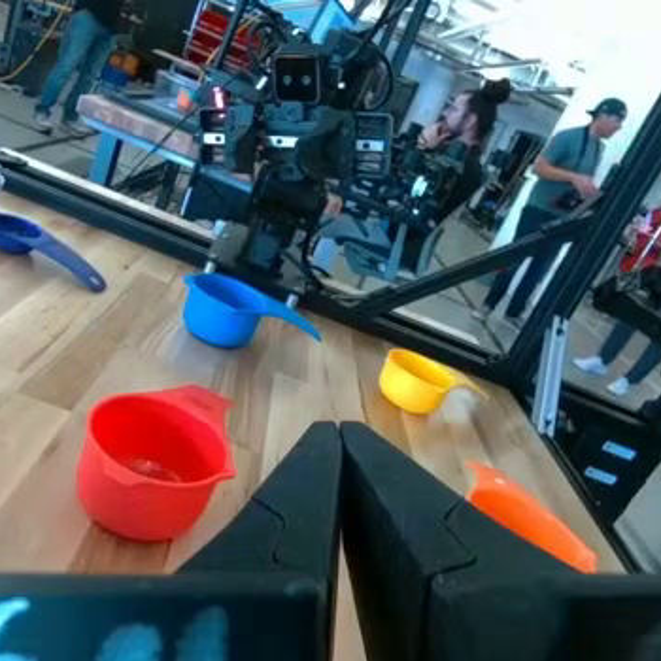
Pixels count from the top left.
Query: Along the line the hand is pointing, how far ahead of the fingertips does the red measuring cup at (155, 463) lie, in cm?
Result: 22.1
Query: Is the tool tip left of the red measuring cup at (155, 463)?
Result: No.
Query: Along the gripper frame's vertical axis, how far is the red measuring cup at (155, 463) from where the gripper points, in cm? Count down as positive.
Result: +13.5
